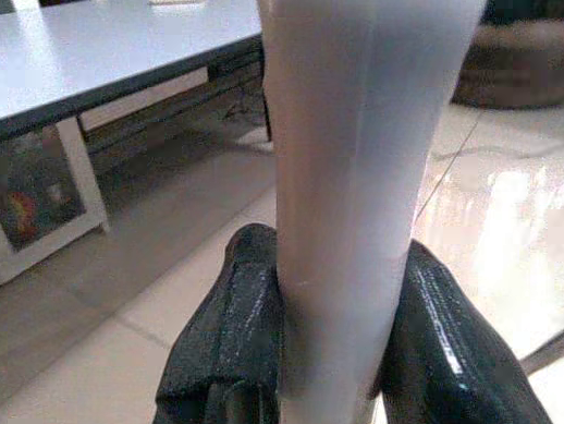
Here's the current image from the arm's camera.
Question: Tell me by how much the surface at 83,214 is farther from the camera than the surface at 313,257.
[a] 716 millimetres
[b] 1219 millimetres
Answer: [b]

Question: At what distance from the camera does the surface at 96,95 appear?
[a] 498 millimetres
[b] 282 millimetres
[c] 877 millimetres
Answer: [a]

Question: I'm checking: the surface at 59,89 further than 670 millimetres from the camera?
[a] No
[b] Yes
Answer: [a]

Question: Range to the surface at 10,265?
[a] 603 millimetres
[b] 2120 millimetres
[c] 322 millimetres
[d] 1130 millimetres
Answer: [d]

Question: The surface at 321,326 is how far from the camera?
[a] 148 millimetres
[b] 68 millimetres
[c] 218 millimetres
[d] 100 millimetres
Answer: [b]

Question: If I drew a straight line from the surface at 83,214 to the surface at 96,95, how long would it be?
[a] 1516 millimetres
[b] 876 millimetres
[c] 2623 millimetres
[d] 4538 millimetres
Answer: [b]

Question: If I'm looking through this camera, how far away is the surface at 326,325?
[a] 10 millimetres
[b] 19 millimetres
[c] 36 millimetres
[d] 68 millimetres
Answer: [d]

